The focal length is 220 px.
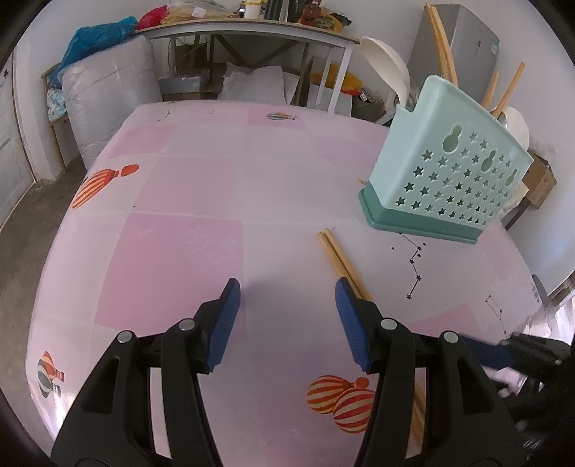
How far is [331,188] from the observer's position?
22.1cm

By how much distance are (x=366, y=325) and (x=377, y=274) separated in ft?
0.286

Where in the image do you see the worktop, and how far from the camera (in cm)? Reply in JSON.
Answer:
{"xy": [201, 172], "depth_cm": 19.8}

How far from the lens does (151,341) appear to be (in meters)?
0.067

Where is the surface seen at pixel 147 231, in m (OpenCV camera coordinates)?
(-0.105, 0.002, 0.140)

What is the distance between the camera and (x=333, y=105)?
92.0 cm

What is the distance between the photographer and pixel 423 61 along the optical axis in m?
1.279

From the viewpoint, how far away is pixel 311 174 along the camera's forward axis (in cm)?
23.0

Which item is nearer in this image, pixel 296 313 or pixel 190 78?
pixel 296 313

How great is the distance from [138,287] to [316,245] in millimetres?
129

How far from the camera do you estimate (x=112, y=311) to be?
0.095 meters

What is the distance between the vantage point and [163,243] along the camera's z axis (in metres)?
0.137

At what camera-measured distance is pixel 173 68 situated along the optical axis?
116.1cm

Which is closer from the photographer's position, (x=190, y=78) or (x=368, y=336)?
(x=368, y=336)

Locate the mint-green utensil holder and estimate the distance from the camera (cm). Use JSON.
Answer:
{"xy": [446, 168], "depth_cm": 14.4}

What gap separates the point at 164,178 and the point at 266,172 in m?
0.102

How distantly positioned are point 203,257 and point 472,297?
245mm

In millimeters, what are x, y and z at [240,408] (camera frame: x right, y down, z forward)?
(-24, 89, 80)

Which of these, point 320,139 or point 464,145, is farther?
point 320,139

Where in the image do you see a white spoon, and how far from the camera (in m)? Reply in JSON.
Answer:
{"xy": [389, 68], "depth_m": 0.131}
